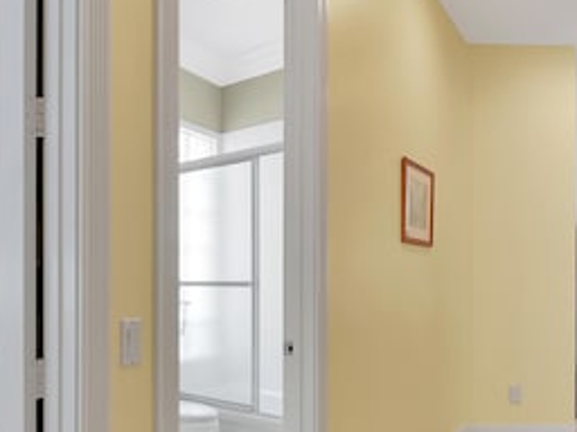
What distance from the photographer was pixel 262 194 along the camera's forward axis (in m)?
3.62

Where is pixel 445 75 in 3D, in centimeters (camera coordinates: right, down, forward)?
(90, -85, 397)

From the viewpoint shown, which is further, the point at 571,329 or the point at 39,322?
the point at 571,329

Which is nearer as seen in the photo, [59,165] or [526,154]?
[59,165]

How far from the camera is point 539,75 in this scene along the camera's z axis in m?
4.69

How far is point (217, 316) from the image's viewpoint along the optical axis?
12.1 feet

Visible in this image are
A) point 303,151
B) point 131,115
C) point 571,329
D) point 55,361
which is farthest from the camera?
point 571,329

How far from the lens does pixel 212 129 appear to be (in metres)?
4.82

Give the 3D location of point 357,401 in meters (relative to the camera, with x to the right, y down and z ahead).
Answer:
(0.27, 0.81, 2.40)

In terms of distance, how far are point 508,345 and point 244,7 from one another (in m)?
3.04

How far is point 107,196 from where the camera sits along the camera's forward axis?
111cm

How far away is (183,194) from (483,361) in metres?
2.49

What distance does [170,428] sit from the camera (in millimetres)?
1241

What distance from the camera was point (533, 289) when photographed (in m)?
4.52

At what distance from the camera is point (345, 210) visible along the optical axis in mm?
2365

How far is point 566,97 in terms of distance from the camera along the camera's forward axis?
15.4 ft

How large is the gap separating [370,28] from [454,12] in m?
1.53

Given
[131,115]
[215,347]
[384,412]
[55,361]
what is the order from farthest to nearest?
[215,347] > [384,412] > [131,115] > [55,361]

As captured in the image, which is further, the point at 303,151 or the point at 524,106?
the point at 524,106

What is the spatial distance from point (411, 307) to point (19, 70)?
245 centimetres

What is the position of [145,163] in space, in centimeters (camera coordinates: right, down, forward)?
(-34, -12, 127)

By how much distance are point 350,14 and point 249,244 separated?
1588 millimetres

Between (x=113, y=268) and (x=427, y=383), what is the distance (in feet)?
8.60
